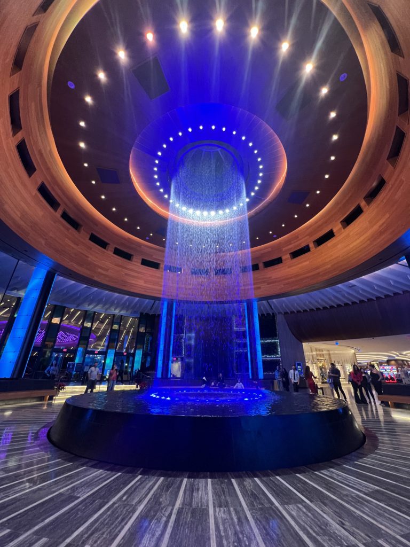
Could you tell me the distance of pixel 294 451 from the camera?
3164 mm

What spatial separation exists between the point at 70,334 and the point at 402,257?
22.7m

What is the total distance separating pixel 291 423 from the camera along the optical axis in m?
3.25

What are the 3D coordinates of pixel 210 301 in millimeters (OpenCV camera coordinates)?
(414, 2030, 16703)

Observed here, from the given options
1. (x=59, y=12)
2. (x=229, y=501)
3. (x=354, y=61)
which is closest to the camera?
(x=229, y=501)

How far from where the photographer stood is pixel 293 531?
72.3 inches

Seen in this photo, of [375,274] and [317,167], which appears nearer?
[317,167]

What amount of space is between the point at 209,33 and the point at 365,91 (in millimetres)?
5471

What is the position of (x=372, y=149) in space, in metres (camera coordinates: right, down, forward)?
(6.69, -4.96, 9.05)

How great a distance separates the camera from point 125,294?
1566 centimetres

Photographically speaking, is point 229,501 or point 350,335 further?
point 350,335

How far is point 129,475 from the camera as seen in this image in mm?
2811

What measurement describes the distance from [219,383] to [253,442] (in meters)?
13.3

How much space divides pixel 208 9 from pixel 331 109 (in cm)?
509

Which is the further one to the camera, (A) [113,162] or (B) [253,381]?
(B) [253,381]

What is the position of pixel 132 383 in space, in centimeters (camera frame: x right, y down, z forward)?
(-607, 921, 1898)

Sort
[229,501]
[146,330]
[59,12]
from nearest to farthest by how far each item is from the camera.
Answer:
[229,501], [59,12], [146,330]

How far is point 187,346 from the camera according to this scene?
64.6 ft

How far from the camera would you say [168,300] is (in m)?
17.3

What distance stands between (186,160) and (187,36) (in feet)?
16.6

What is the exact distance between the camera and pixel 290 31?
6594 millimetres

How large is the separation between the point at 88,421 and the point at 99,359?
60.8 feet

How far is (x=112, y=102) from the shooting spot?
26.9 feet
